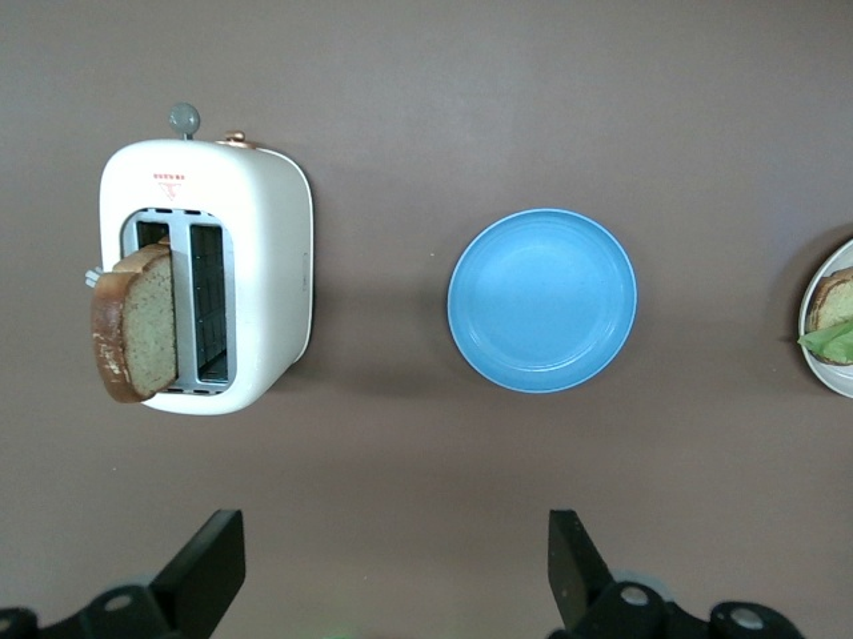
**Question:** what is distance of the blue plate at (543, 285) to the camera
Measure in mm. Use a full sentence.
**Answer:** From the lens, the blue plate at (543, 285) is about 556 mm away.

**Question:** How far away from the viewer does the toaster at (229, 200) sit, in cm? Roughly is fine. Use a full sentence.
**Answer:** The toaster at (229, 200) is at a depth of 39 cm.

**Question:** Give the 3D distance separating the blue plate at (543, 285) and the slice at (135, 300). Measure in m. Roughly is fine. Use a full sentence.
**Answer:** A straight line from the blue plate at (543, 285) to the slice at (135, 300) would be 0.38 m long.

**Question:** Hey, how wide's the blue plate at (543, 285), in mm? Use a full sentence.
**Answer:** Side to side, the width of the blue plate at (543, 285) is about 198 mm.

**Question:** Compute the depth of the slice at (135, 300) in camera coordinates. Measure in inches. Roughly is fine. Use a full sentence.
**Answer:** The slice at (135, 300) is at a depth of 14 in.

